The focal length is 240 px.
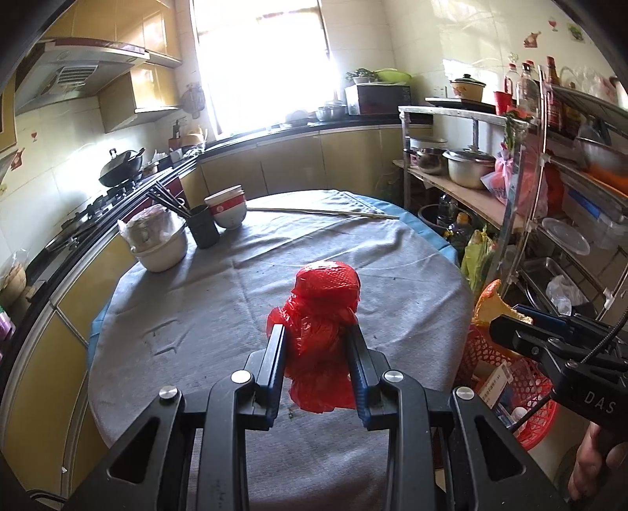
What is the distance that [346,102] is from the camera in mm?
1669

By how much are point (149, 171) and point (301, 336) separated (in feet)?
5.775

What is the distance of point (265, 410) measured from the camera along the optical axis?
69mm

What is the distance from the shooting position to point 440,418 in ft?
0.204

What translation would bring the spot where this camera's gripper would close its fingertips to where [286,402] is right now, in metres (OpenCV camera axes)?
(-0.034, 0.129, 0.136)

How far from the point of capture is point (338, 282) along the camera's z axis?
4.81 inches

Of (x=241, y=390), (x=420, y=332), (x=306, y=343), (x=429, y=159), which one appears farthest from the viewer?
(x=429, y=159)

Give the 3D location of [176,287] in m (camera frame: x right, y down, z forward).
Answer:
(-0.320, 0.040, 0.497)

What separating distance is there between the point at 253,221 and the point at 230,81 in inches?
72.85

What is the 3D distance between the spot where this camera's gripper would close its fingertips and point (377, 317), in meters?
0.242

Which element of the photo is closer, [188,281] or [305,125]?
[188,281]

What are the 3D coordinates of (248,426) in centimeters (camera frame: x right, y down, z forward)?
(-2.2, 5.2, 6.6)

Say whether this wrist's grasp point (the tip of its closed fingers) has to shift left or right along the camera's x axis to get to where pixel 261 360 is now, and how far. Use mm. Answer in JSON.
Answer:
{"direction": "left", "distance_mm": 21}

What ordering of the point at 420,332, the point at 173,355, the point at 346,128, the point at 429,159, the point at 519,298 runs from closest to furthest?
1. the point at 420,332
2. the point at 173,355
3. the point at 519,298
4. the point at 429,159
5. the point at 346,128

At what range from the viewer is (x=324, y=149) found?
1491 millimetres

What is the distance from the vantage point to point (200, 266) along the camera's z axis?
1.805ft

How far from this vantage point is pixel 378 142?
57.79 inches

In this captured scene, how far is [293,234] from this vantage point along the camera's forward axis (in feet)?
1.944

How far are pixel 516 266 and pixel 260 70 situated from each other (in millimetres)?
2287

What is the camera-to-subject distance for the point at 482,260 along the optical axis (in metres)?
0.691

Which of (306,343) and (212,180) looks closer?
(306,343)

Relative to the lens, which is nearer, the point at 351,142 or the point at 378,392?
the point at 378,392

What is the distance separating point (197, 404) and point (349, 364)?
6.3 cm

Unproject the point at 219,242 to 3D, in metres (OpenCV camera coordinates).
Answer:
(-0.261, -0.076, 0.630)

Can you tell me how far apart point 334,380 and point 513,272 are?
28.54 inches

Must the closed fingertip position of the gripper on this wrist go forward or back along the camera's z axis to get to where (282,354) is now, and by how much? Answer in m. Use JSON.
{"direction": "back", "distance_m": 0.029}

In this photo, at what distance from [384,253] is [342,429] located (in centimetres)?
34.1
